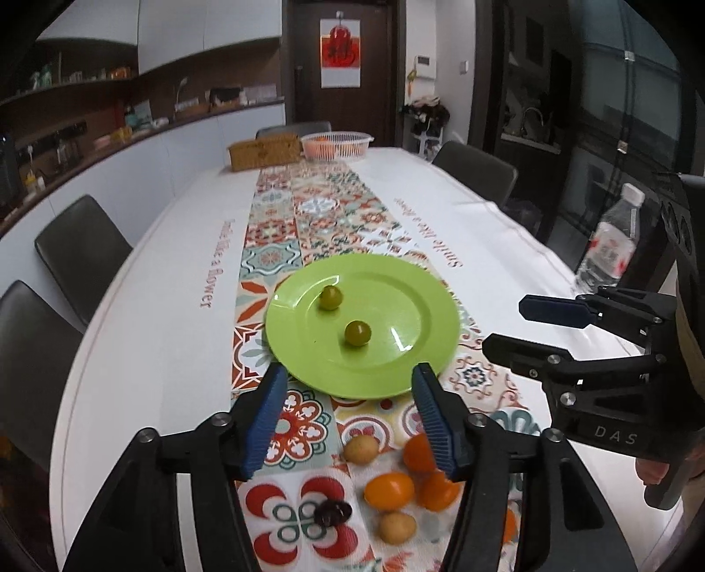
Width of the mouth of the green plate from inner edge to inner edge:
0.193 metres
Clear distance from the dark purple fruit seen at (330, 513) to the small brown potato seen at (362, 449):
0.036 metres
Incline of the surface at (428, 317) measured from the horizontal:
29°
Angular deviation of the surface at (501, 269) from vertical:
90°
